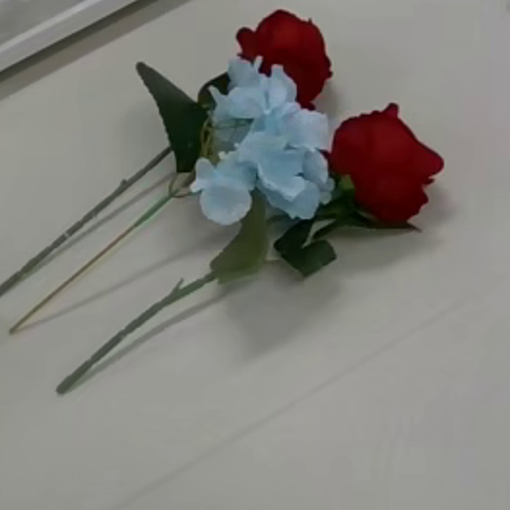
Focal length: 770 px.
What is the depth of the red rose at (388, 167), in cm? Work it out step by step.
True size: about 7.9 cm
Edges: (348, 120), (422, 207)
Size in the image = sqrt((422 - 348)^2 + (207 - 120)^2) = 114 px
Depth = focal length * true size / size in the image = 770 * 7.9 / 114 = 53.4 cm
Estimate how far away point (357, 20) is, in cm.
69.0
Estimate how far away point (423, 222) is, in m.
0.533
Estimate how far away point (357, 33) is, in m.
0.677
